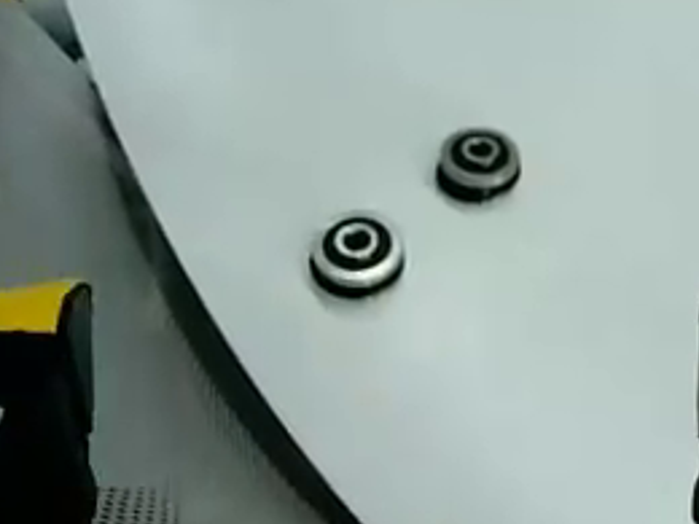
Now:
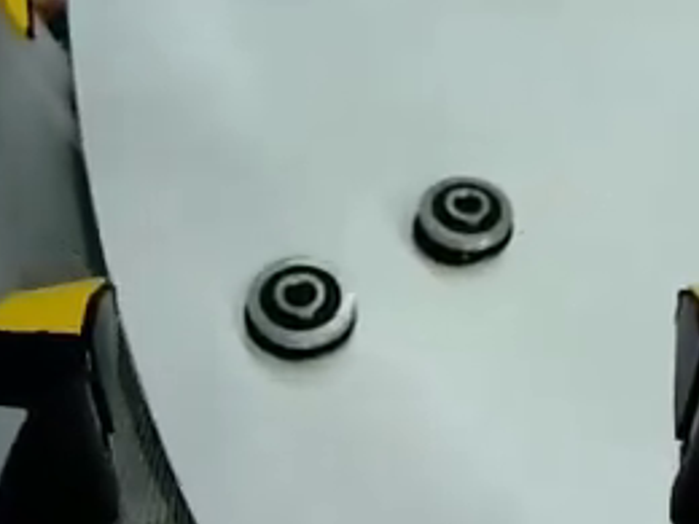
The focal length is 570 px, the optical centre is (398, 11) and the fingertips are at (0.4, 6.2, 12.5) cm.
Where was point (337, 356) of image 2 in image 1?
[392, 291]
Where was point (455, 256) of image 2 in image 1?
[475, 194]
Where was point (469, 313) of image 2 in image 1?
[494, 243]
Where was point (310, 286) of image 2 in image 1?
[364, 233]
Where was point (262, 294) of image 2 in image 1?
[324, 244]
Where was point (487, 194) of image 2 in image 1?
[496, 140]
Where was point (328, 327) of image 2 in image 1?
[384, 266]
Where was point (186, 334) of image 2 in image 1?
[259, 291]
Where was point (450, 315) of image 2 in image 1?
[478, 246]
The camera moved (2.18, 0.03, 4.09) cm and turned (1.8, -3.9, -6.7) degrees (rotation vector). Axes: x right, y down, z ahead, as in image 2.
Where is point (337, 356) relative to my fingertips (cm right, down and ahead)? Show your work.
Match in image 1: (392, 291)
Lens distortion: too large to triangulate
Depth by eye ≈ 19.0 cm
Right of the camera ≈ -2.4 cm
Down from the camera ≈ 13.3 cm
Offset = (right, down, depth) - fingertips = (-2.4, 13.3, 19.0) - (0.4, 6.2, 12.5) = (-2.8, 7.1, 6.5) cm
Between the fingers? no
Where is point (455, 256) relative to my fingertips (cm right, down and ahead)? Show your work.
Match in image 1: (475, 194)
Lens distortion: large, but it has little effect on this depth
With the camera's turn undone = (475, 194) rotated by (-1.8, 3.9, 6.7) degrees = (492, 226)
Shift in x = 492 - 455 = 37 px
Pixels from centre = 492 - 398 = 94 px
Depth = (focal length * move right - pixels from centre * move ahead) / shift = (570 * 2.18 - 94 * 4.09) / 37 = (1242.6 - 384.46) / 37 = 858.14 / 37 = 23.2 cm
Right of the camera ≈ 2.5 cm
Down from the camera ≈ 10.7 cm
Offset = (right, down, depth) - fingertips = (2.5, 10.7, 23.2) - (0.4, 6.2, 12.5) = (2.1, 4.5, 10.7) cm
Between the fingers? no
